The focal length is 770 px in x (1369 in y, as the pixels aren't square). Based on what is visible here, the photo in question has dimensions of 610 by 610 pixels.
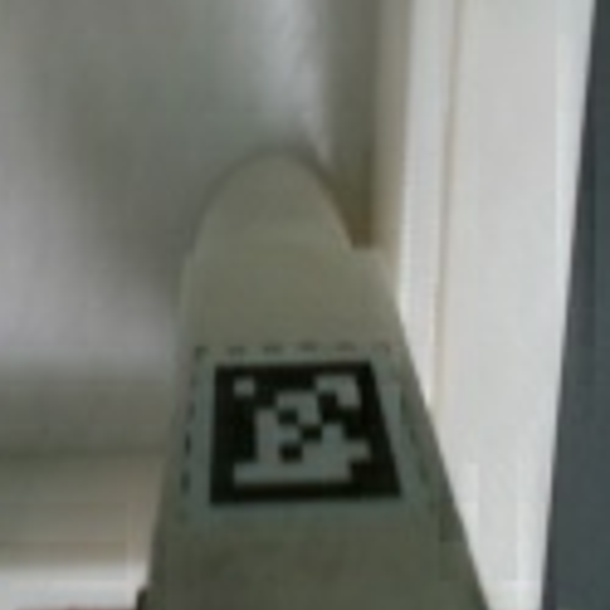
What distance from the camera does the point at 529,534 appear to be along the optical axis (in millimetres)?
141

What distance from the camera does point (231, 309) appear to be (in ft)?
0.313

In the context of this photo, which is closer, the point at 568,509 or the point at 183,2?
the point at 183,2

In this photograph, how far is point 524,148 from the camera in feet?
0.414

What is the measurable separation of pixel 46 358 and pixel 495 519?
0.087 metres

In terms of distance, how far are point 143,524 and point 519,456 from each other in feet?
0.219

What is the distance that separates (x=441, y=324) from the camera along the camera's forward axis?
130 mm

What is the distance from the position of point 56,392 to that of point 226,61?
5.1 cm

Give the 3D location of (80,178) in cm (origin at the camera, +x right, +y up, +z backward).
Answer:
(-4.3, 1.4, -14.5)

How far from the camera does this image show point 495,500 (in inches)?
5.45

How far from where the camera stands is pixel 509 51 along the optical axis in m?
0.123

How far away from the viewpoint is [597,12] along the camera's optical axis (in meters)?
0.153

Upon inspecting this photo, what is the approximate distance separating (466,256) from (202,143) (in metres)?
0.051

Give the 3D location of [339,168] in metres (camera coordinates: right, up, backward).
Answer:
(0.007, 0.015, -0.150)

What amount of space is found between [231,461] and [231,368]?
0.036 ft

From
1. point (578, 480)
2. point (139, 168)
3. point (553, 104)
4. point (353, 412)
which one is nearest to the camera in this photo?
point (353, 412)

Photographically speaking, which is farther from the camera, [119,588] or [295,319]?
[119,588]

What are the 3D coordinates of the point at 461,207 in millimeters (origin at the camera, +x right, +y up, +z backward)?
(25, 9, -127)

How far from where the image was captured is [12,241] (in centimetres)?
14.5

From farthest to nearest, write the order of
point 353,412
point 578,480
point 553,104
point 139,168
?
point 578,480
point 139,168
point 553,104
point 353,412

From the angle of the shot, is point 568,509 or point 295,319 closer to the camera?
point 295,319

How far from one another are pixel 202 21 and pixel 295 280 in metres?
0.053

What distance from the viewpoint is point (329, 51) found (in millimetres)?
146
